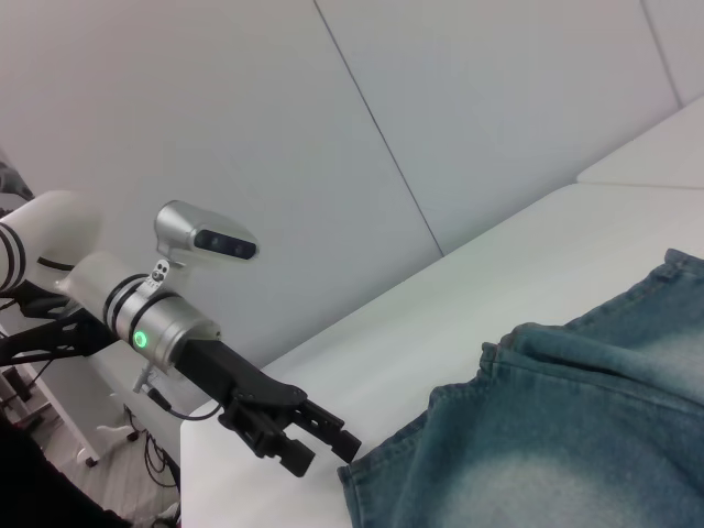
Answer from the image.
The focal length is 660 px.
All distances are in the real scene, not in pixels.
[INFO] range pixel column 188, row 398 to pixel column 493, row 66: 566 mm
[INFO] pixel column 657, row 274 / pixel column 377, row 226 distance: 386 mm
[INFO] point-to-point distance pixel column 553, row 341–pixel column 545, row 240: 288 mm
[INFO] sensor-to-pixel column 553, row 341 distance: 485 mm
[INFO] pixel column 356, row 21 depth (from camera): 784 mm
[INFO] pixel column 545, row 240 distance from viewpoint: 752 mm
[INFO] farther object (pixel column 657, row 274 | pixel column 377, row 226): pixel column 377, row 226
